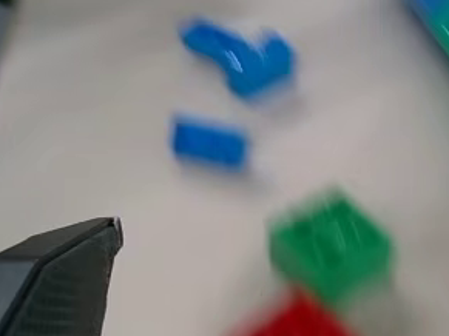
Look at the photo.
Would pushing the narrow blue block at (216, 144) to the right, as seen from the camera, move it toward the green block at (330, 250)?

yes

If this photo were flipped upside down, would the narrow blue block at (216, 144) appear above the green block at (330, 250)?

no

